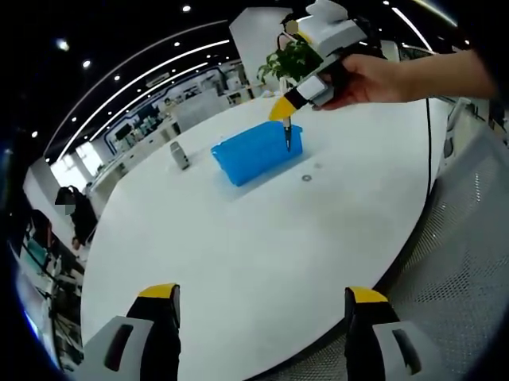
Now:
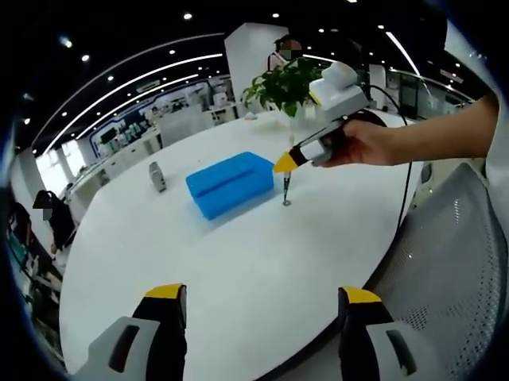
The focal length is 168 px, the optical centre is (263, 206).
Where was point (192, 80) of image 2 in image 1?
[202, 69]
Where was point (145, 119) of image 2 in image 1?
[159, 111]
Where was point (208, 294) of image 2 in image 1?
[241, 260]
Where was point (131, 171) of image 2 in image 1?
[151, 157]
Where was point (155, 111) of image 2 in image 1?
[168, 102]
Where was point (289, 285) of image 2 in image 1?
[329, 243]
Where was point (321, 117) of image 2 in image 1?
hidden
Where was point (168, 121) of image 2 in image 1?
[183, 109]
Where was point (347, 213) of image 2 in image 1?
[379, 172]
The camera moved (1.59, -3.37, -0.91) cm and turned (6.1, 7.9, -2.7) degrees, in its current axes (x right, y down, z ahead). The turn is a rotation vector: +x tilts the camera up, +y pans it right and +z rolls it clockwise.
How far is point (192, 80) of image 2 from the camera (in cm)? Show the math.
Same point in image 1: (202, 69)
Lens distortion: too large to triangulate
Depth by eye ≈ 388.2 cm
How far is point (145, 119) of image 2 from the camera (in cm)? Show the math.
Same point in image 1: (159, 111)
Lens distortion: too large to triangulate
Depth by eye ≈ 371.7 cm
